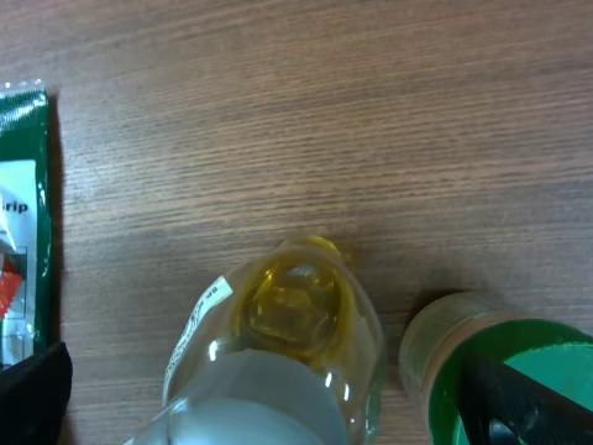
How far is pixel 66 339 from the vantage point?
0.216 meters

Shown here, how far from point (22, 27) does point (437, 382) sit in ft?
0.910

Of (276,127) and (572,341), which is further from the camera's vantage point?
(276,127)

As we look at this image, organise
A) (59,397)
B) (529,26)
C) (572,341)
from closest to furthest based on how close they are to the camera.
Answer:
(59,397) < (572,341) < (529,26)

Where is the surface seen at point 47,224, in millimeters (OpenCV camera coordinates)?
(-138, 1, 210)

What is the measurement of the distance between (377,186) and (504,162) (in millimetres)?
61

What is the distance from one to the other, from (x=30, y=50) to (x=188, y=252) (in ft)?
0.496

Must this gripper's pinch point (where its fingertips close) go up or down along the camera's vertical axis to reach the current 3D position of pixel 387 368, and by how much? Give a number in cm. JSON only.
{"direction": "down", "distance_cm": 3.9}

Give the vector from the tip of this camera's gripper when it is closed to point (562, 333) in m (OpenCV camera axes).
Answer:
(0.089, -0.001, 0.033)

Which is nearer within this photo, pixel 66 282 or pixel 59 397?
pixel 59 397

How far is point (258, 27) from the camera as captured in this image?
0.210 meters

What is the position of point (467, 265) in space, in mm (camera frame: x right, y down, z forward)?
(83, 21, 203)

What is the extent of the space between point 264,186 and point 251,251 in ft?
0.115

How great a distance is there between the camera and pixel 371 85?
0.206 m

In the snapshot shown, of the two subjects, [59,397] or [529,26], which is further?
[529,26]

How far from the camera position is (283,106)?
20.9 centimetres

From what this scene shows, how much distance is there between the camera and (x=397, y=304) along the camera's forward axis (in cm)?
20.5

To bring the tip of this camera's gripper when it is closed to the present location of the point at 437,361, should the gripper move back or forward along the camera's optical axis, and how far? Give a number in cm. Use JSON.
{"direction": "forward", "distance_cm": 5.0}

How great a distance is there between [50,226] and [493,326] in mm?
217

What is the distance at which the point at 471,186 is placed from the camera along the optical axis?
7.99 inches

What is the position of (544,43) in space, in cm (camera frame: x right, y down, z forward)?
(11.9, -8.6, 20.1)

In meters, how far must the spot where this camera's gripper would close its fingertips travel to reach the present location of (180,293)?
0.129

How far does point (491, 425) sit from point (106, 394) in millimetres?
202

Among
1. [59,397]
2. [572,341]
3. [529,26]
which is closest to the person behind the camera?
[59,397]

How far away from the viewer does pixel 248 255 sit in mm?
209

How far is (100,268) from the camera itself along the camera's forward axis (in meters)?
0.214

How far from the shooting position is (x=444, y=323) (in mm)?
166
